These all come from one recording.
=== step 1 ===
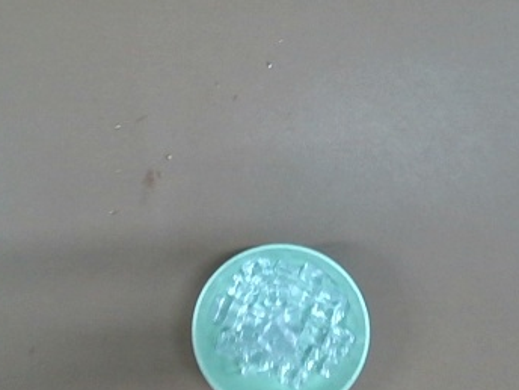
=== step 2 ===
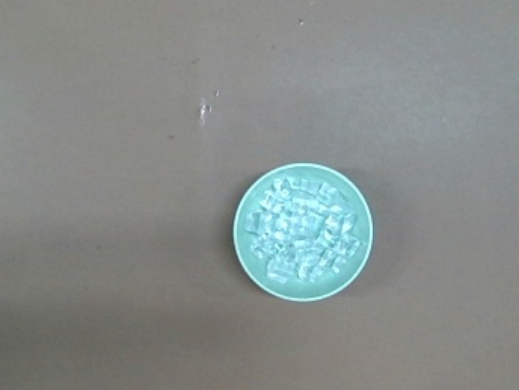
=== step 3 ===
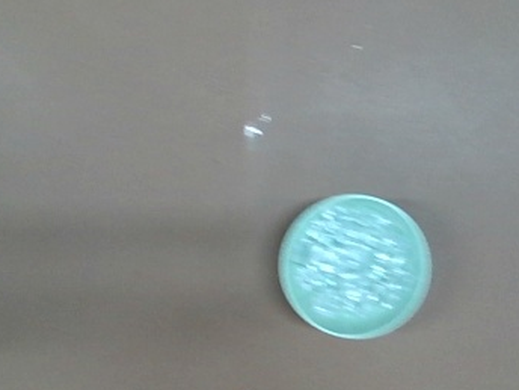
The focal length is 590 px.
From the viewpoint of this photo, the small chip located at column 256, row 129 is 0.59 m away.
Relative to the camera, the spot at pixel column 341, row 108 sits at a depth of 0.58 m.
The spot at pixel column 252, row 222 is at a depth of 0.59 m.
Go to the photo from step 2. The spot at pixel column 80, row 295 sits 0.63 m from the camera.
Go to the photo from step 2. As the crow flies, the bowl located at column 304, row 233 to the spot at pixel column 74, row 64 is 0.30 m.
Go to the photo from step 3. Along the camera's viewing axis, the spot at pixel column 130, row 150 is 0.60 m out.
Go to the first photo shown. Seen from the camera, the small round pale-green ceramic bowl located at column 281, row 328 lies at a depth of 0.47 m.
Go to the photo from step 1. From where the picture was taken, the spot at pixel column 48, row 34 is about 0.49 m away.
